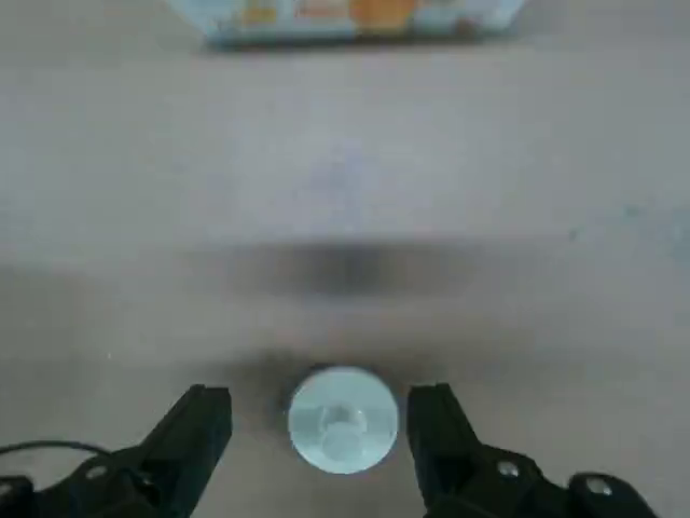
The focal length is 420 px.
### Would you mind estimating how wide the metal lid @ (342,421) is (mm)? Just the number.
62

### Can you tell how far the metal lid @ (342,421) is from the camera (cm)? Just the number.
23.3

